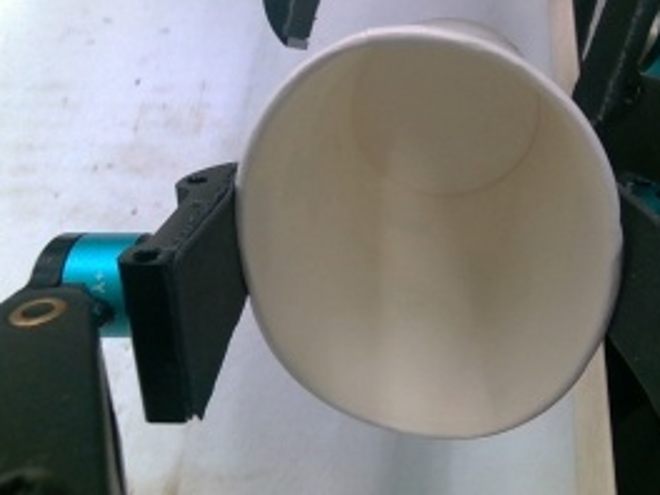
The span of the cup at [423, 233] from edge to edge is 65 mm.
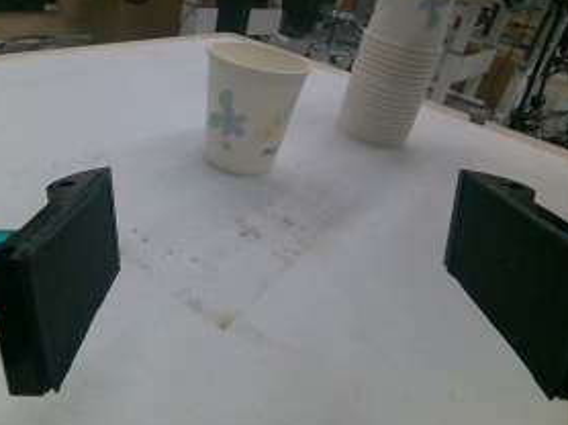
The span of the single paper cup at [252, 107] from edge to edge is 59 mm.
